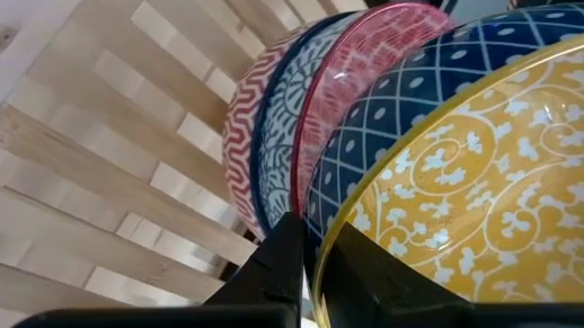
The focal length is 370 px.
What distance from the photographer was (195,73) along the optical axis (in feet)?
0.543

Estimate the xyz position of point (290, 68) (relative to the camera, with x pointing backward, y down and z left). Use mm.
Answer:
(-132, -34, 1)

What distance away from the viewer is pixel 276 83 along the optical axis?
0.133 meters

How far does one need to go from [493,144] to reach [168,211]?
0.136 metres

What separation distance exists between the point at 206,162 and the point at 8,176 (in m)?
0.078

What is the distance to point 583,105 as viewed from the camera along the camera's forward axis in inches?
4.33

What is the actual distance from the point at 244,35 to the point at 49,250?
4.95 inches

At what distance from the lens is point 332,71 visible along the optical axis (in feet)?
0.397

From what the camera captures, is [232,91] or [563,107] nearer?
[563,107]

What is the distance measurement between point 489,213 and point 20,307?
0.592 feet

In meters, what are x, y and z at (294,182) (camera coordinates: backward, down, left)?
(-0.118, 0.006, -0.001)

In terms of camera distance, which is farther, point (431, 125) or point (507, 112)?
point (507, 112)

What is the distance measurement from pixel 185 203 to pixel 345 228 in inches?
4.16

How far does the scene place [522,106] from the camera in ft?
0.374

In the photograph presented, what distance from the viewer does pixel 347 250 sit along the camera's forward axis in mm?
79

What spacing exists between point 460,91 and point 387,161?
0.019 metres

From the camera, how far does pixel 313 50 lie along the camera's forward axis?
0.422 feet

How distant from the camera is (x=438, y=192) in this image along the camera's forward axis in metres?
0.128

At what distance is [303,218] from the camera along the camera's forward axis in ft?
0.336

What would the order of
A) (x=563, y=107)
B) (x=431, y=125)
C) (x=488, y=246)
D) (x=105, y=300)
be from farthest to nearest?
(x=105, y=300) > (x=488, y=246) > (x=563, y=107) > (x=431, y=125)

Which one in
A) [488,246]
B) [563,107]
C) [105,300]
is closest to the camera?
[563,107]

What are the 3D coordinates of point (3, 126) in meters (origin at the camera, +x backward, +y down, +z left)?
(-0.125, -0.013, 0.101)

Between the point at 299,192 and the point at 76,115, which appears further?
the point at 76,115
